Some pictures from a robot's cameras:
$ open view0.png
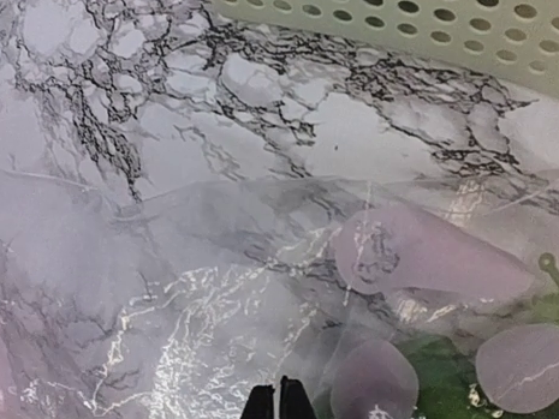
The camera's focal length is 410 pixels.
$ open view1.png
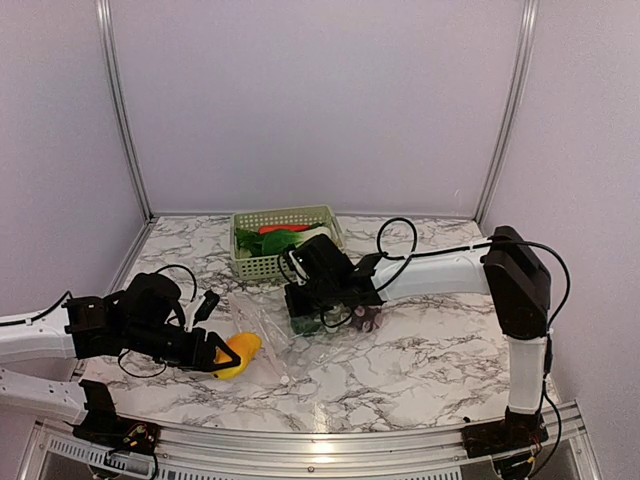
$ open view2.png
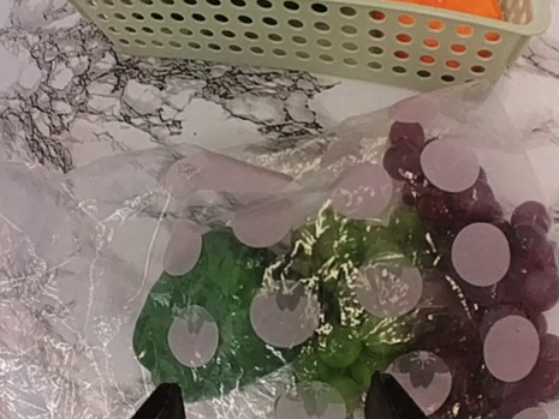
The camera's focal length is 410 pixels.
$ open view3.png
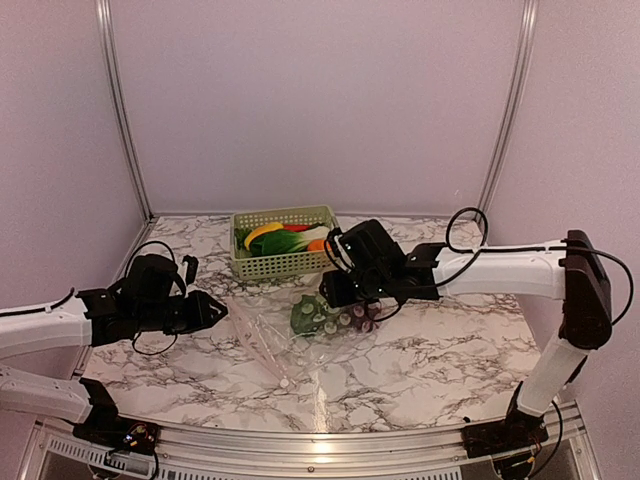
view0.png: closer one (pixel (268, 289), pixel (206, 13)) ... pixel (268, 289)
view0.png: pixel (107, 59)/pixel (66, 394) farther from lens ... pixel (107, 59)
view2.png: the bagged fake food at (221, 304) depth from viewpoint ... 16.0 cm
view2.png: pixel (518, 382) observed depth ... 13.4 cm
